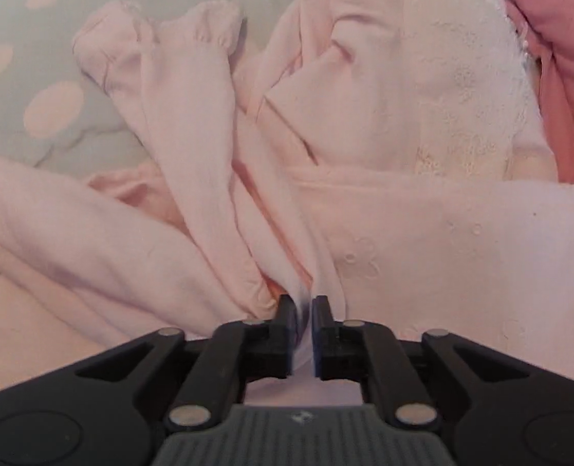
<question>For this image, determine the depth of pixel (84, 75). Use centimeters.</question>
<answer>26.6 centimeters</answer>
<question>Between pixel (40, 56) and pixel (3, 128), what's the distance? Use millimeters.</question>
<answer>84 millimeters</answer>
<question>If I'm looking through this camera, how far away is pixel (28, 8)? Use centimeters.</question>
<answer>30.9 centimeters</answer>
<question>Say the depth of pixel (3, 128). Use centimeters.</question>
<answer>24.5 centimeters</answer>
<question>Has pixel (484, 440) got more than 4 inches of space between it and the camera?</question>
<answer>no</answer>
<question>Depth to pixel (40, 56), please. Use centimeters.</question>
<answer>27.6 centimeters</answer>
